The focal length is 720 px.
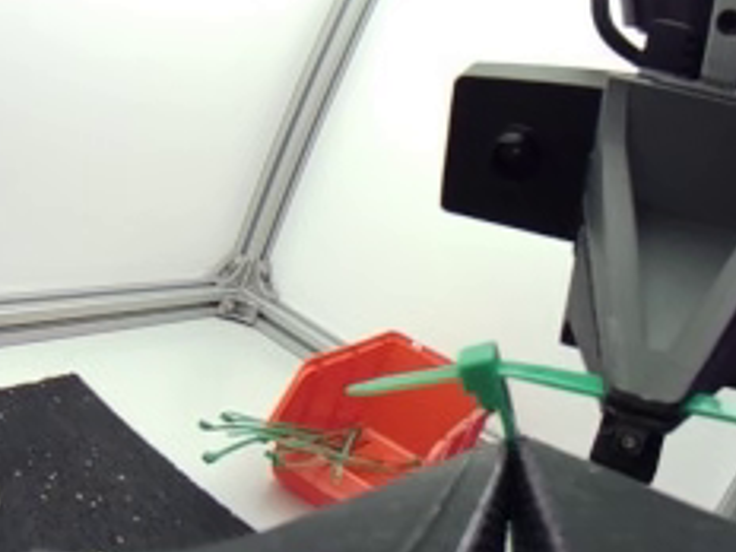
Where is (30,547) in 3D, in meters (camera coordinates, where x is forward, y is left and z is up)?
(0.431, 0.239, -0.181)

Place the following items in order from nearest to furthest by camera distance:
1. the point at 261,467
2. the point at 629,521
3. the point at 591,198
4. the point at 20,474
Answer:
1. the point at 629,521
2. the point at 591,198
3. the point at 20,474
4. the point at 261,467

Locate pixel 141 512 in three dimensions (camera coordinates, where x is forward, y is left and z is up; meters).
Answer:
(0.520, 0.181, -0.180)

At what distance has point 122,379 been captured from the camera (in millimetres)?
720

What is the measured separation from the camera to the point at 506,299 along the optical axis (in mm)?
853

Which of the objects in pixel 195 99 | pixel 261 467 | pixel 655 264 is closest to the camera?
pixel 655 264

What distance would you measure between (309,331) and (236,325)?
103 mm

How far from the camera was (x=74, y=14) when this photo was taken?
61.5 cm

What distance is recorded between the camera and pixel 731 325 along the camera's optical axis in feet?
0.345

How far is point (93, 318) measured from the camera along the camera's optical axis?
30.60 inches

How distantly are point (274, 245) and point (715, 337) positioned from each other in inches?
36.75

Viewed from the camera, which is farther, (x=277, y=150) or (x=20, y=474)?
(x=277, y=150)

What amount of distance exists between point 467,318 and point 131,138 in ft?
1.485

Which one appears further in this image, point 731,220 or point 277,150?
point 277,150

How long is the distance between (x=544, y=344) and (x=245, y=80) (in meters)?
0.486

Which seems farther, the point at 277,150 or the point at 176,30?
the point at 277,150

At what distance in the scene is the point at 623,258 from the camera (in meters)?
0.116

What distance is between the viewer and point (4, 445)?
517 millimetres

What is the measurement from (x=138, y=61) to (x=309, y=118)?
28.9cm

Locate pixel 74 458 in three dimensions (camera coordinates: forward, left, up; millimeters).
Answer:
(544, 245, -146)

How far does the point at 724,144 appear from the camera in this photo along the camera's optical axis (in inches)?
5.40

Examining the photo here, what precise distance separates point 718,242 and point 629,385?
0.173ft

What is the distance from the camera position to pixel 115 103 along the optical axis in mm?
716
